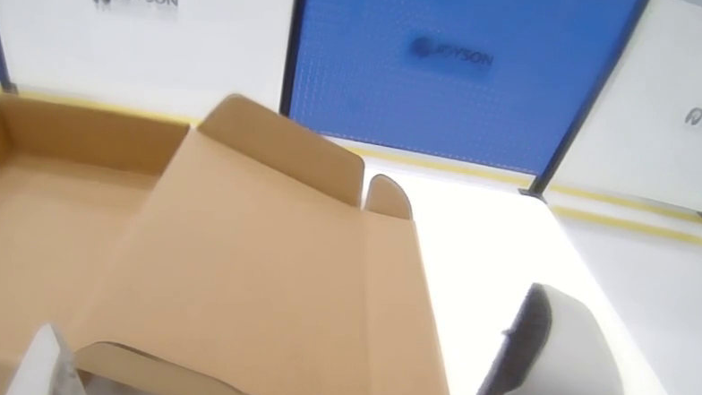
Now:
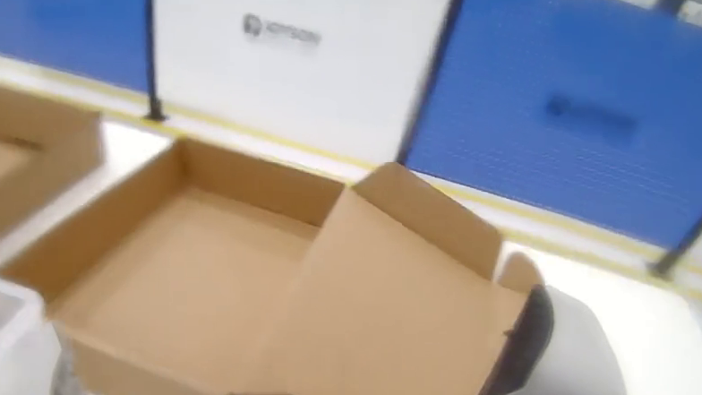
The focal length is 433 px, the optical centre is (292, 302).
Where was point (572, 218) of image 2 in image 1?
[453, 158]
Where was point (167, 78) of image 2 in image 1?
[17, 62]
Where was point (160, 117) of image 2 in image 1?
hidden
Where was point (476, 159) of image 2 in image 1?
[357, 112]
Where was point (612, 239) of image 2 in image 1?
[491, 174]
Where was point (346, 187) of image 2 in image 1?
[191, 128]
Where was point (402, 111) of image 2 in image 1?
[277, 71]
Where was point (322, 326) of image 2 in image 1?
[167, 271]
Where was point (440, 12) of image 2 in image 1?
out of view
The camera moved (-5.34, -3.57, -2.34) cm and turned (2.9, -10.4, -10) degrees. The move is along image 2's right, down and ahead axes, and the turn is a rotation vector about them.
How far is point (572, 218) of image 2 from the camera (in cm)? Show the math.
Same point in image 1: (453, 158)
Lens distortion: too large to triangulate
Estimated depth ≈ 224.7 cm
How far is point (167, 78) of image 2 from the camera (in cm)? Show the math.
Same point in image 1: (17, 62)
Lens distortion: too large to triangulate
Estimated depth ≈ 243.6 cm
